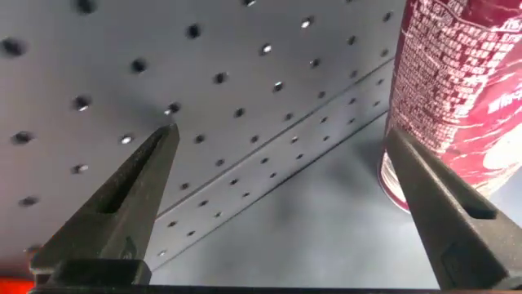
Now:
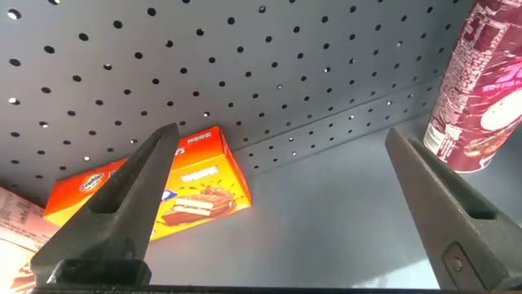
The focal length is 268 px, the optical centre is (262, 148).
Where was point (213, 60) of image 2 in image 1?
out of view
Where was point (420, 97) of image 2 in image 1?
[362, 101]
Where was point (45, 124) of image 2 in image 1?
out of view
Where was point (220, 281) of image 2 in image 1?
out of view
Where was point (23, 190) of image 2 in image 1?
out of view
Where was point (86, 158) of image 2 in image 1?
out of view
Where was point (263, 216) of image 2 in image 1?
out of view
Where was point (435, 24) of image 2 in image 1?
out of view
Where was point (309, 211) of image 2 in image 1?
out of view
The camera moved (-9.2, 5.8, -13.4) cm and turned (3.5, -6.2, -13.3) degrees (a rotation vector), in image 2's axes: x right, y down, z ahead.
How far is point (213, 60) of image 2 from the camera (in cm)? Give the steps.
In image 1: out of view, so can't triangulate
Depth ≈ 21.9 cm
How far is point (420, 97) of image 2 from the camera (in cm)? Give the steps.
In image 1: (362, 101)
Lens distortion: small
Without the rotation = (362, 101) rotated by (-3.5, 6.2, 13.3) degrees = (402, 144)
Shift in y = 144 − 97 = 47 px
Pixels from centre = 144 − 148 = -4 px
Depth = (focal length × move down − pixels from centre × move ahead) / shift = (268 × 5.8 − (-4) × (-13.4)) / 47 = (1554.4 − 53.6) / 47 = 1500.8 / 47 = 31.9 cm
